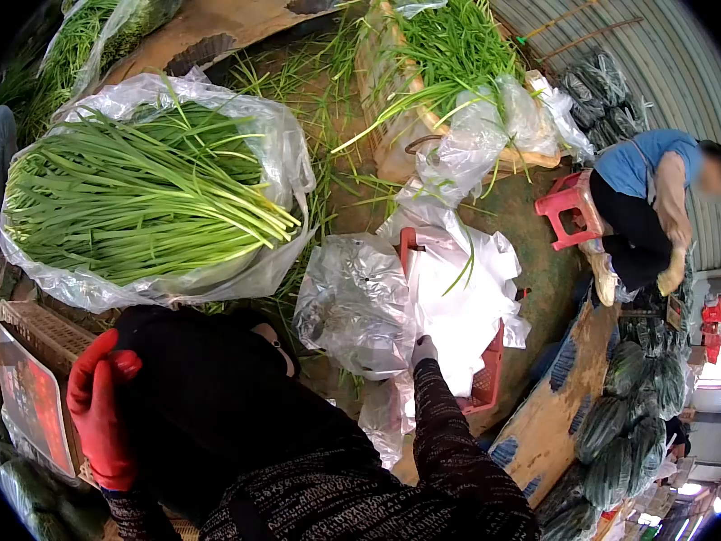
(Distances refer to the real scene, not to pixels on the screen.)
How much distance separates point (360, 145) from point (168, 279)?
0.655 m

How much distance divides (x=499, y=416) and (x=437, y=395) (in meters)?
0.630

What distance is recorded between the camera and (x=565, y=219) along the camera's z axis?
1.028 metres

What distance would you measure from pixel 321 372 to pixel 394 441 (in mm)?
252

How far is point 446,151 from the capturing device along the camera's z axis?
41.5 cm

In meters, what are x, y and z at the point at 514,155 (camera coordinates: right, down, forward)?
(0.326, -0.245, 0.484)

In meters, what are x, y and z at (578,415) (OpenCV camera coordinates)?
(0.977, 0.641, 0.817)

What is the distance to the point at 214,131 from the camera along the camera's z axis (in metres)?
0.330

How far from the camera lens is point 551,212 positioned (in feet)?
2.936

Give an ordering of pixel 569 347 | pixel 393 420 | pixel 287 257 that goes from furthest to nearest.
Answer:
pixel 569 347, pixel 393 420, pixel 287 257

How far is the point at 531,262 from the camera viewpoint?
0.927 meters

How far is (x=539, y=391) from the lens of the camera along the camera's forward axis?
73.6 centimetres

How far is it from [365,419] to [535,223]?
96.1 centimetres

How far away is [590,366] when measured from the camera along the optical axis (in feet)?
2.797

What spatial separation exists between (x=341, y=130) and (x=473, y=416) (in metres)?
0.998

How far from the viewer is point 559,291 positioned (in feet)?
3.216

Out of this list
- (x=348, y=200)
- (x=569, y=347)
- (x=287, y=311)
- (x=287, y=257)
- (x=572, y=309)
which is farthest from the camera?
(x=572, y=309)

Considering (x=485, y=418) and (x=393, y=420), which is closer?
(x=393, y=420)

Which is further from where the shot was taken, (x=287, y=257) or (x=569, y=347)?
(x=569, y=347)

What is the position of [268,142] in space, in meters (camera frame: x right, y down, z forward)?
(-0.130, -0.181, 0.345)

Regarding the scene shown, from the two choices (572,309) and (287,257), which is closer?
(287,257)

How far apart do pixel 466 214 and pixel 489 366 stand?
18.89 inches

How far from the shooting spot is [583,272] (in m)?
1.057
